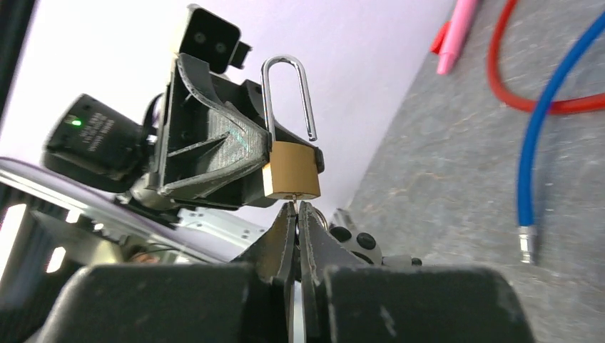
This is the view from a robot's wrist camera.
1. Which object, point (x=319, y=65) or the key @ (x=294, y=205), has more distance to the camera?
Point (x=319, y=65)
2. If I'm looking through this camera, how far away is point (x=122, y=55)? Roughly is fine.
Approx. 78 cm
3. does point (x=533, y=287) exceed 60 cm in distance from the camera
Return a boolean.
False
